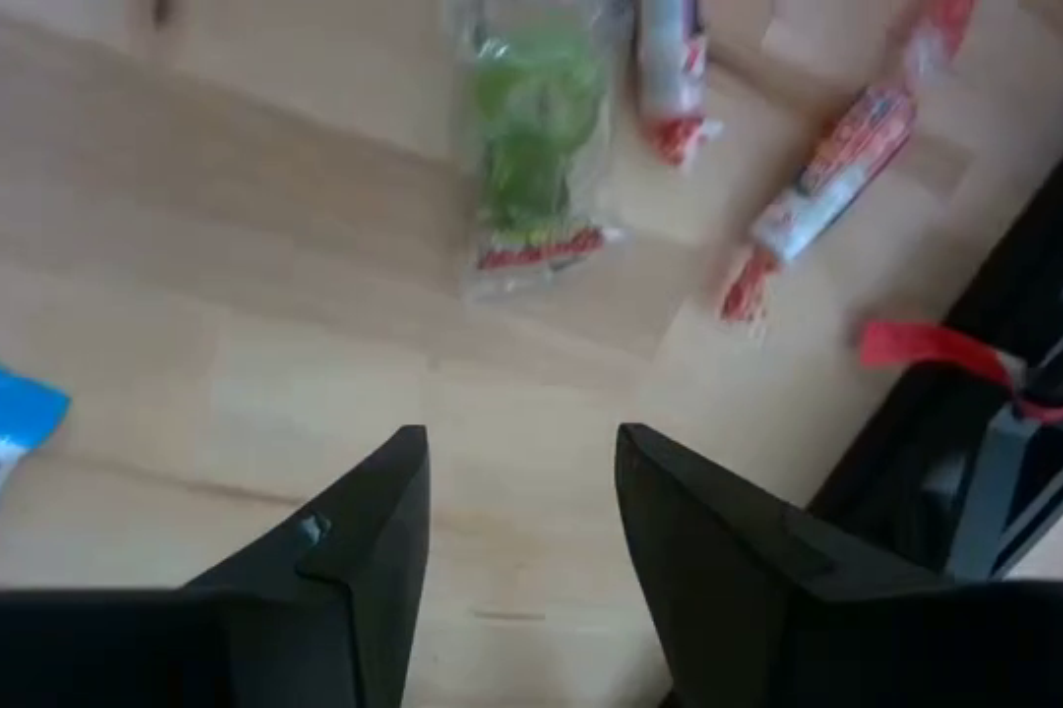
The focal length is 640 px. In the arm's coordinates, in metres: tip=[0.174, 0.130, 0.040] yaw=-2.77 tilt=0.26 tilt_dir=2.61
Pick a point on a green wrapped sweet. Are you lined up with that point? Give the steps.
Green wrapped sweet: at (532, 99)
Where the gripper would land: (490, 317)
Offset right in the image ~ 0.008 m
Offset up in the image ~ 0.048 m
Image right, in the arm's axes = (cos(yaw), sin(yaw)) = (cos(-2.77), sin(-2.77)) = (-0.932, -0.363)
Image up, in the arm's axes = (-sin(yaw), cos(yaw)) = (0.363, -0.932)
Move = offset right * image right + offset up * image up = 0.008 * (-0.932, -0.363) + 0.048 * (0.363, -0.932) = (0.010, -0.048) m
Target = tip + move = (0.174, 0.130) + (0.010, -0.048) = (0.184, 0.082) m
Distance to move = sqrt(0.010**2 + (-0.048)**2) = 0.049 m
Lined up (within 0.02 m)? 0.049 >= 0.02, so no
